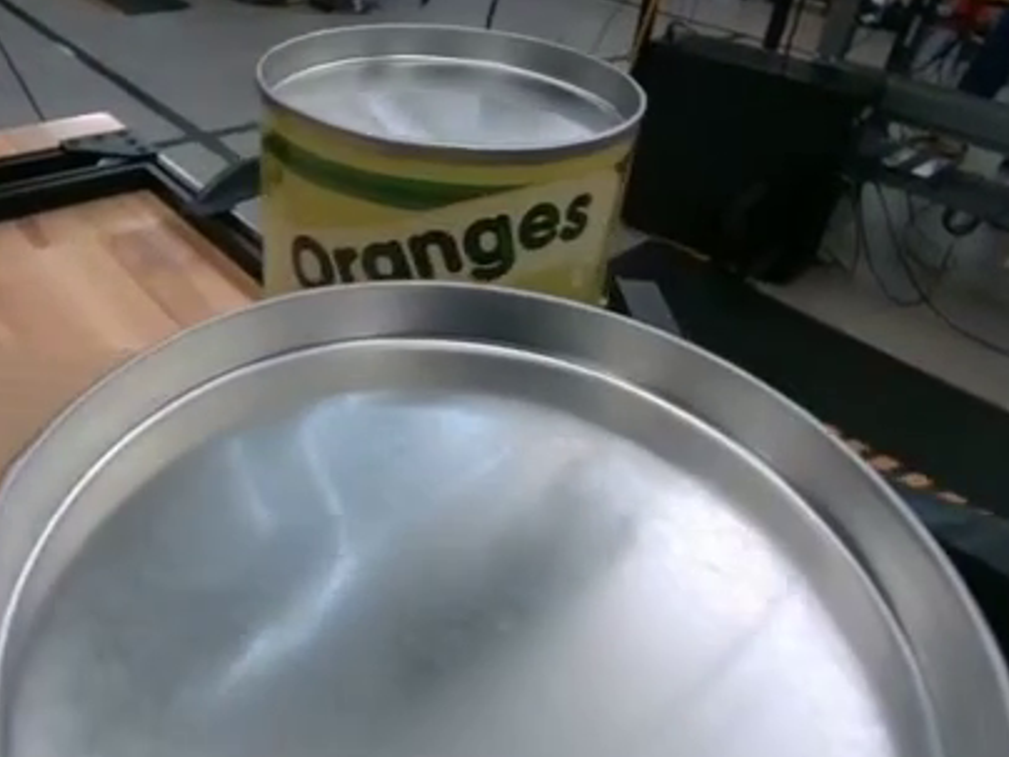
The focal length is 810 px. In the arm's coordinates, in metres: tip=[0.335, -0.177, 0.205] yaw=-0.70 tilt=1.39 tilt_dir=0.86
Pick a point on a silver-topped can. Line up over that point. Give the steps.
Silver-topped can: pixel (470, 550)
Going straight down, the gripper lands at: (479, 466)
Error right in the image ≈ -0.004 m
Error up in the image ≈ -0.026 m
Image right, in the arm's axes = (cos(yaw), sin(yaw)) = (cos(-0.70), sin(-0.70)) = (0.765, -0.644)
Image up, in the arm's axes = (-sin(yaw), cos(yaw)) = (0.644, 0.765)
Move = error right × image right + error up × image up = -0.004 × (0.765, -0.644) + (-0.026) × (0.644, 0.765) = (-0.020, -0.017) m
Goal = tip + move = (0.335, -0.177) + (-0.020, -0.017) = (0.315, -0.194) m
Length of the move = √((-0.020)² + (-0.017)²) = 0.026 m
Lined up already (within 0.02 m)? 0.026 ≥ 0.02, so no
